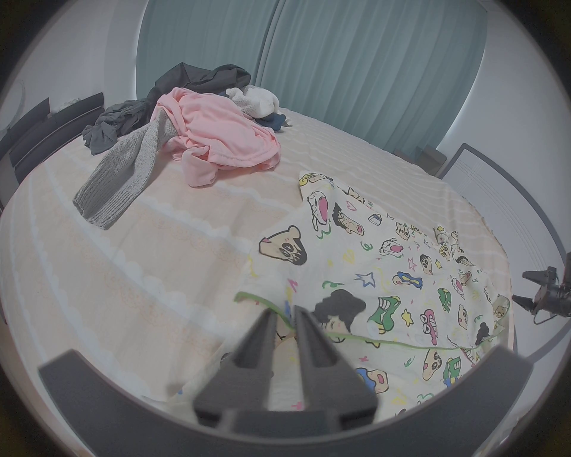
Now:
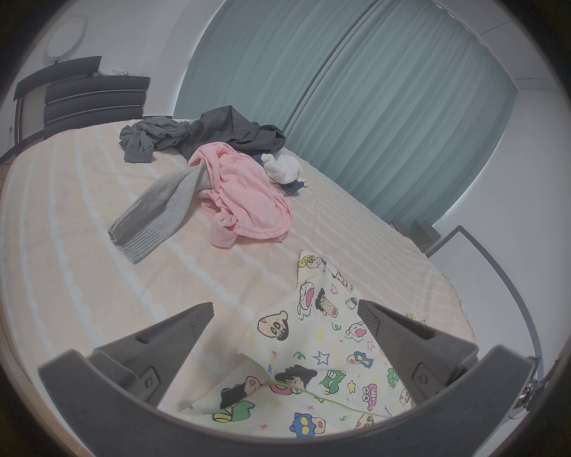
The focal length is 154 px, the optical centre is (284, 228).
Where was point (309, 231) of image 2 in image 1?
[305, 158]
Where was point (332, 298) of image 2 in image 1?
[352, 215]
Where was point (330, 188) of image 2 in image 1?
[319, 125]
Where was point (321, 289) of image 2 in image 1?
[335, 204]
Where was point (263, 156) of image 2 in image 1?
[228, 91]
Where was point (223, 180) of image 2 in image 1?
[188, 120]
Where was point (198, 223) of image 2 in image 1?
[172, 172]
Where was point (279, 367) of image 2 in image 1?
[304, 305]
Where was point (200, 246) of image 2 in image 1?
[176, 191]
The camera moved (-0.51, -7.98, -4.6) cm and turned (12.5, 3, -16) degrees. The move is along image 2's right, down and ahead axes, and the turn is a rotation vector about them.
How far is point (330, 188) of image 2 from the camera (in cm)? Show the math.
Same point in image 1: (319, 125)
Lens distortion: too large to triangulate
Estimated depth: about 89.9 cm
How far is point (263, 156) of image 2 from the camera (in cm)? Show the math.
Same point in image 1: (228, 91)
Lens distortion: too large to triangulate
Estimated depth: about 33.9 cm
